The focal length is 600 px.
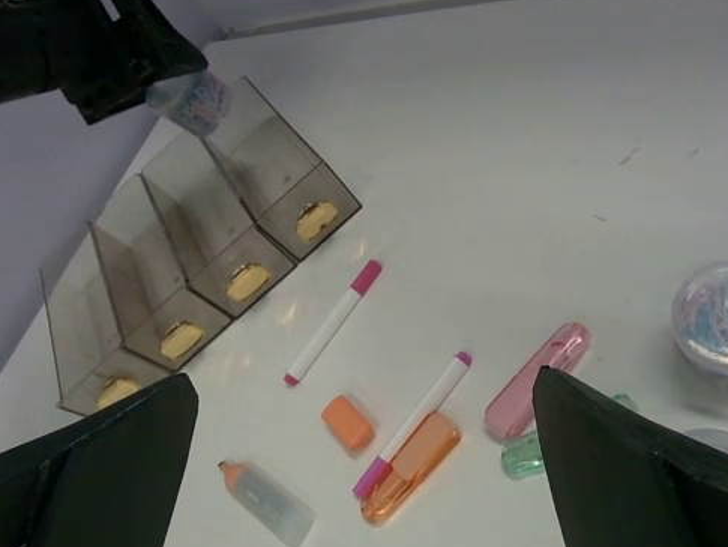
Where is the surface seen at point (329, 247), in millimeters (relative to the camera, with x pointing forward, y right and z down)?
(538, -31, -23)

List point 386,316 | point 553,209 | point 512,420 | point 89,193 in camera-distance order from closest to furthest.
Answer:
point 512,420
point 553,209
point 386,316
point 89,193

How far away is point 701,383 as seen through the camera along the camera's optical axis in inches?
12.76

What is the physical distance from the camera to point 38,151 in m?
0.748

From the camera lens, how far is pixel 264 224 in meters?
0.505

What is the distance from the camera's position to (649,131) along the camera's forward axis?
427 mm

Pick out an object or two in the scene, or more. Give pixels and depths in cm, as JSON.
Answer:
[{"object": "orange stick", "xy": [412, 469], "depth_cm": 37.7}, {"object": "green stick", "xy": [524, 459], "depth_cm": 34.7}, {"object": "orange eraser-like block", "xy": [347, 421], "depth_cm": 41.7}, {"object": "pink stick", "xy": [518, 398], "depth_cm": 36.5}]

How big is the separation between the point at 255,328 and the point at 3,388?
0.382 meters

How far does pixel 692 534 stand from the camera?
0.231ft

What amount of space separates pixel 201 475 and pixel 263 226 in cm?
21.1

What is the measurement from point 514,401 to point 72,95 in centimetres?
38.8

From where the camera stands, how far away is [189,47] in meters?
0.504

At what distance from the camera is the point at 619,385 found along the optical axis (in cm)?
34.7

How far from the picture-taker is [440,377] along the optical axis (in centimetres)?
41.0

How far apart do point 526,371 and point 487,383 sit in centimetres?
3.1

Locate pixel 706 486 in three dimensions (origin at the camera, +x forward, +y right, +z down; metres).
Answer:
(0.072, 0.044, 0.027)

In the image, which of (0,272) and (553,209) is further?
(0,272)

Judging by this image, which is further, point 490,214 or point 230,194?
point 230,194
